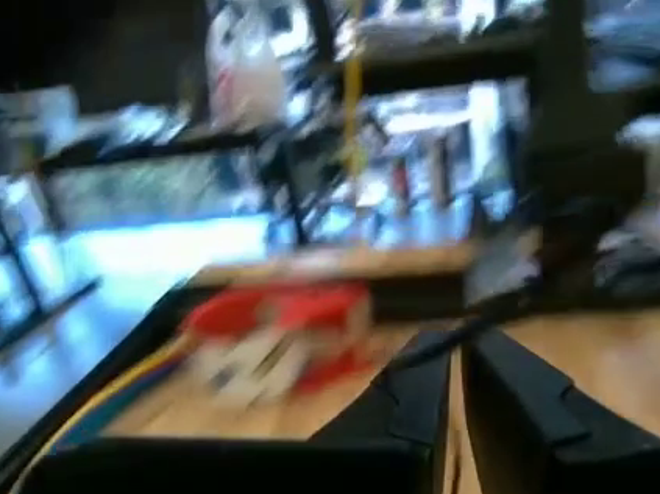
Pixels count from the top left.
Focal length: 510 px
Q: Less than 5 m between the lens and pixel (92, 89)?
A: Yes
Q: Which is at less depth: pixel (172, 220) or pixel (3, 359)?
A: From the camera's viewpoint, the closer of pixel (172, 220) and pixel (3, 359) is pixel (3, 359).
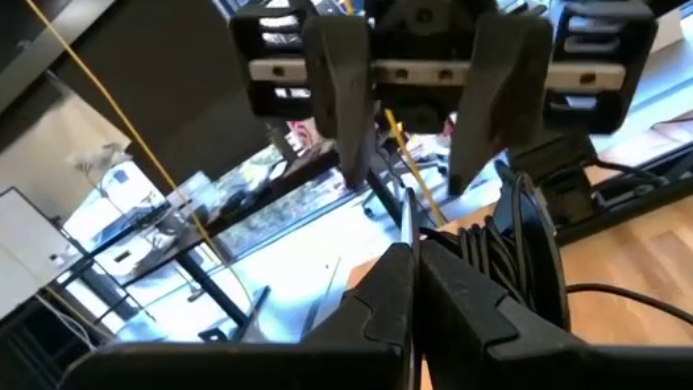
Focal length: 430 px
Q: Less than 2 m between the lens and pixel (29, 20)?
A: No
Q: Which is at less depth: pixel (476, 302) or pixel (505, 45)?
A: From the camera's viewpoint, the closer of pixel (476, 302) and pixel (505, 45) is pixel (476, 302).
